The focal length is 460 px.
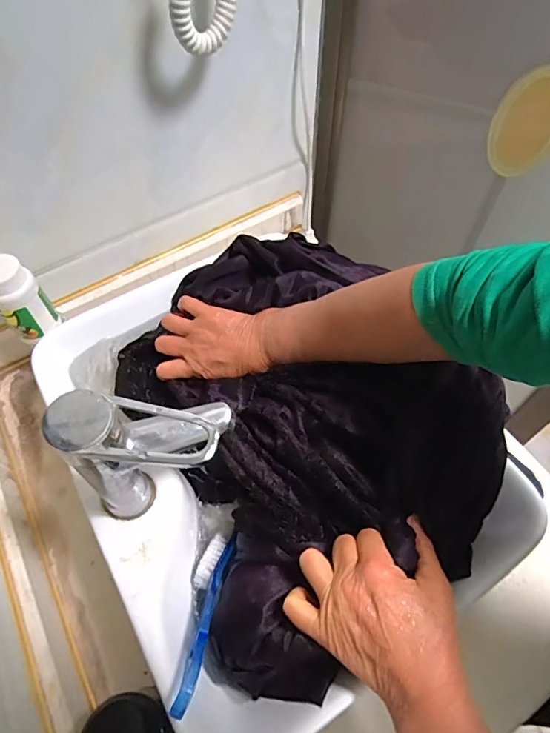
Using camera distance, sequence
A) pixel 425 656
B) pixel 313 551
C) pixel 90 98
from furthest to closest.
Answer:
pixel 90 98 > pixel 313 551 > pixel 425 656

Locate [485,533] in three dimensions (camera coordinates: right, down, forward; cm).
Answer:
(20.8, 16.5, 45.2)

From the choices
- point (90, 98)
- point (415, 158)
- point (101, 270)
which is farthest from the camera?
point (415, 158)

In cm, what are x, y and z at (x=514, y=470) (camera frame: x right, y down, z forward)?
(23.0, 10.0, 43.9)

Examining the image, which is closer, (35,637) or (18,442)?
(35,637)

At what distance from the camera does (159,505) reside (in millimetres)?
433

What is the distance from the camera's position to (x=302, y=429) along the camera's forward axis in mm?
443

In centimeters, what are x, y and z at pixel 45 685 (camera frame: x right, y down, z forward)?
(-20.5, 28.6, 40.9)

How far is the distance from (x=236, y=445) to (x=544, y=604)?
37.1 cm

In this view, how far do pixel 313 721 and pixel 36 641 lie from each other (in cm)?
27.1

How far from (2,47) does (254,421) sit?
411 mm

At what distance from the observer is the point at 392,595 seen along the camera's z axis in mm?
320

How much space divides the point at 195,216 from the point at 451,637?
599 mm

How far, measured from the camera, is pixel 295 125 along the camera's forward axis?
670 millimetres

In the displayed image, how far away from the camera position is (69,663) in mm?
457

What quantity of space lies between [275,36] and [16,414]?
585 millimetres

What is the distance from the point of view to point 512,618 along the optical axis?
481 mm

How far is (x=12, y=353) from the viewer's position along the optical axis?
651mm

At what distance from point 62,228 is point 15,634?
1.464ft

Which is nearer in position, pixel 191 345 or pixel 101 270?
pixel 191 345

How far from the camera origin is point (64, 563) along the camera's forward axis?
52.4cm

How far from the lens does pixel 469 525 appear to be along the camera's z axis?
1.334 feet

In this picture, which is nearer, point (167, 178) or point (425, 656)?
point (425, 656)
